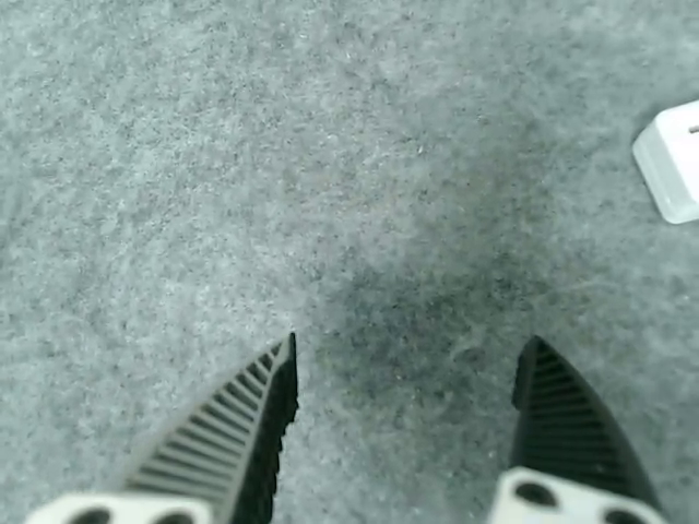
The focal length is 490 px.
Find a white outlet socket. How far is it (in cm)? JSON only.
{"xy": [672, 164], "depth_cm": 11.5}
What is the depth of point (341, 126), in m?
0.143
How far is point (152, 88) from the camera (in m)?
0.153
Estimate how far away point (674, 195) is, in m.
0.118
